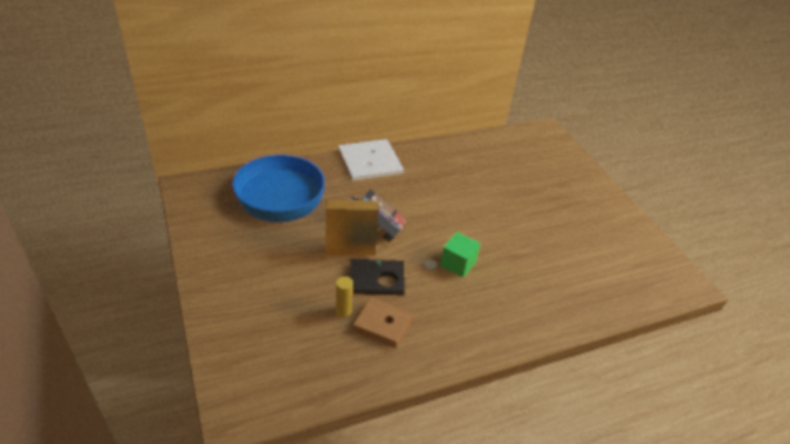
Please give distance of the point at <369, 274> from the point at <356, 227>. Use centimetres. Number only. 7.2
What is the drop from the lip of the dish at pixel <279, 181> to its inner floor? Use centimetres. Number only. 2.7
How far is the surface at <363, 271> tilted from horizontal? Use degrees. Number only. 0
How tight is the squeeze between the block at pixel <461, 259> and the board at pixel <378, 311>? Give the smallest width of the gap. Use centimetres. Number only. 11.5
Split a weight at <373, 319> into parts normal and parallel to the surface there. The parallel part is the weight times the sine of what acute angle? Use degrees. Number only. 0
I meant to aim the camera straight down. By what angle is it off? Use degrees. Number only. 48
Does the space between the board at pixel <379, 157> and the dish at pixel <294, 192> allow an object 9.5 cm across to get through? no
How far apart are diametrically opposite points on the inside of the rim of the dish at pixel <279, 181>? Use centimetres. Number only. 14.2
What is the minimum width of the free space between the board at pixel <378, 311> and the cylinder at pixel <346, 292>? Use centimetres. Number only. 1.7
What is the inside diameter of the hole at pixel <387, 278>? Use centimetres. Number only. 3.1
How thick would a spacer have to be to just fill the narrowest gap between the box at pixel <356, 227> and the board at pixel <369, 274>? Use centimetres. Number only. 1.7
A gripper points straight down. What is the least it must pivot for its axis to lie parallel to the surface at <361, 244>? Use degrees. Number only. 0
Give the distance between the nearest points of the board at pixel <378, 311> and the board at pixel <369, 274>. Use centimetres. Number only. 1.6
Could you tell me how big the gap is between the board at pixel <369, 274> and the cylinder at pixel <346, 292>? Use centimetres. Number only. 2.1
